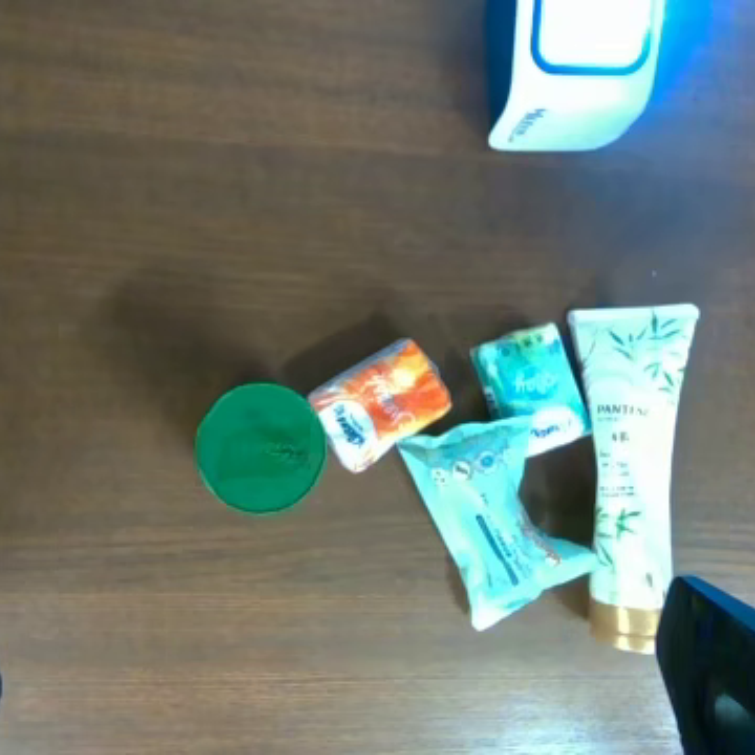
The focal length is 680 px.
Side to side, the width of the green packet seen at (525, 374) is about five centimetres.
